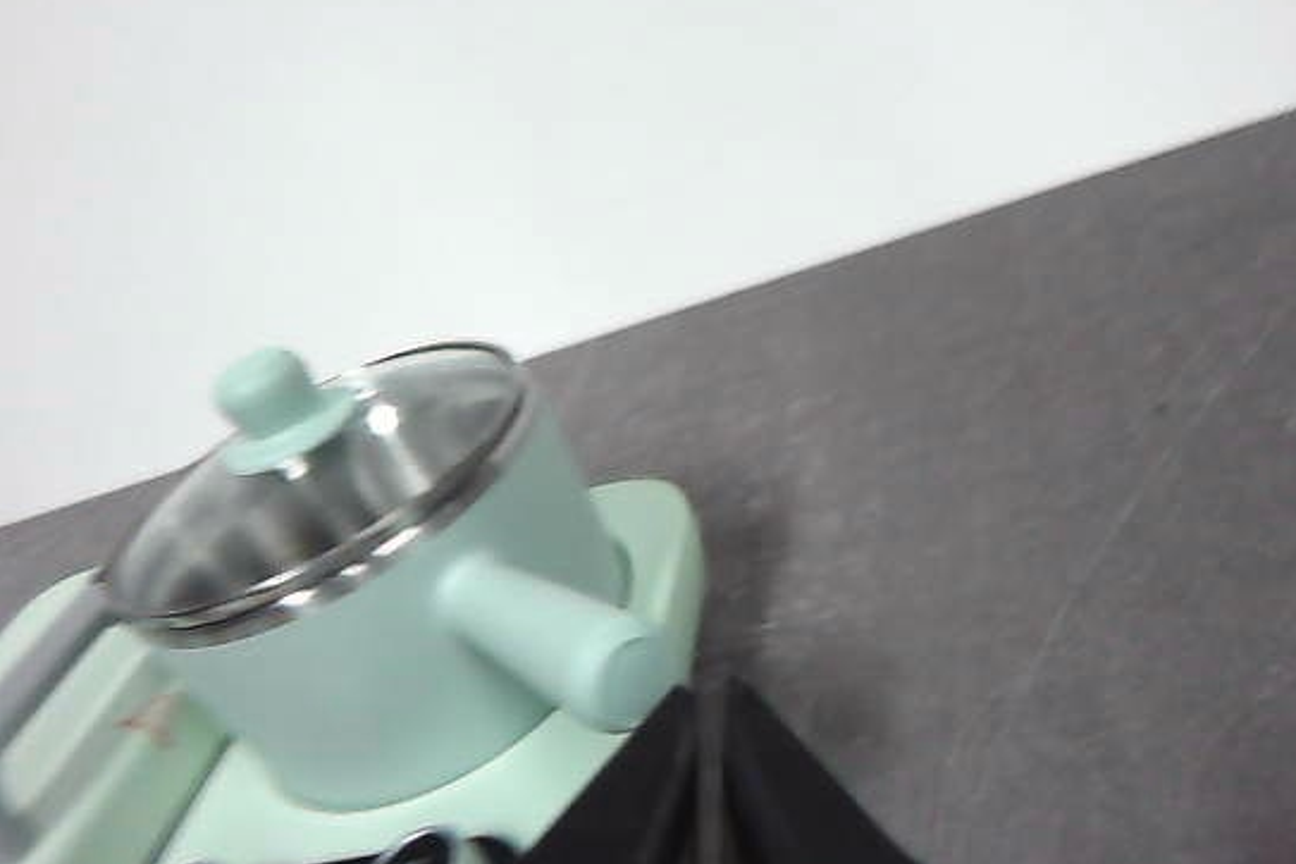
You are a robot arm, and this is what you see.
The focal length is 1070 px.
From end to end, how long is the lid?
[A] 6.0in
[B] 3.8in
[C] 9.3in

A

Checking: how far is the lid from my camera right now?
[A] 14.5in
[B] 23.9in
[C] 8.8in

A

